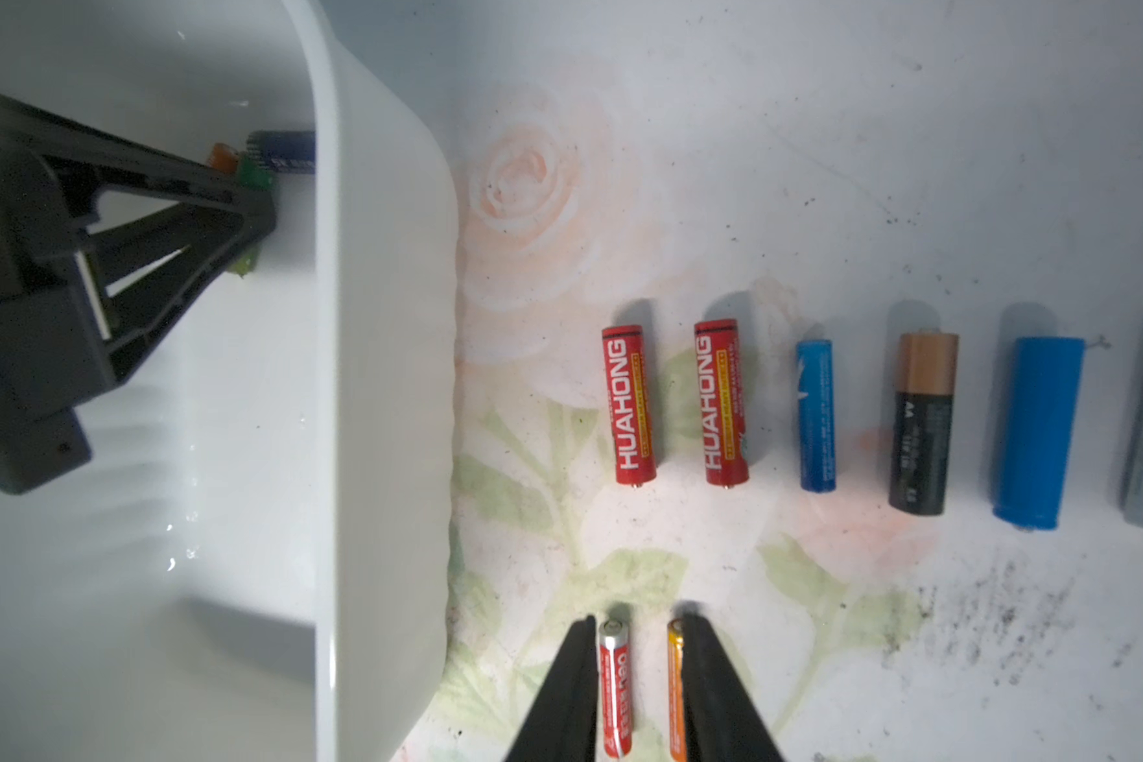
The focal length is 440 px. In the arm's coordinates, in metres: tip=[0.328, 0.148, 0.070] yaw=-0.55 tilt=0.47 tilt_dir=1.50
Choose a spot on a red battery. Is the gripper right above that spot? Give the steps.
Red battery: pixel (719, 387)
Where the gripper would land: (664, 531)
Offset right in the picture ~ 0.019 m
Offset up in the picture ~ 0.048 m
Picture right, in the arm's axes = (cos(yaw), sin(yaw)) = (cos(-0.55), sin(-0.55)) = (0.853, -0.523)
Picture up, in the arm's axes = (-sin(yaw), cos(yaw)) = (0.523, 0.853)
Move = offset right * picture right + offset up * picture up = 0.019 * (0.853, -0.523) + 0.048 * (0.523, 0.853) = (0.041, 0.031) m
New position = tip + move = (0.328, 0.148) + (0.041, 0.031) = (0.369, 0.179) m
Distance to move = sqrt(0.041**2 + 0.031**2) = 0.051 m
Lined up (within 0.02 m)? 0.051 >= 0.02, so no
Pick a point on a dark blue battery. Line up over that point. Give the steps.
Dark blue battery: pixel (814, 352)
Where the gripper would land: (664, 531)
Offset right in the picture ~ 0.046 m
Offset up in the picture ~ 0.057 m
Picture right, in the arm's axes = (cos(yaw), sin(yaw)) = (cos(-0.55), sin(-0.55)) = (0.853, -0.523)
Picture up, in the arm's axes = (-sin(yaw), cos(yaw)) = (0.523, 0.853)
Move = offset right * picture right + offset up * picture up = 0.046 * (0.853, -0.523) + 0.057 * (0.523, 0.853) = (0.069, 0.025) m
New position = tip + move = (0.328, 0.148) + (0.069, 0.025) = (0.397, 0.173) m
Distance to move = sqrt(0.069**2 + 0.025**2) = 0.073 m
Lined up to begin with (within 0.02 m)? 0.073 >= 0.02, so no
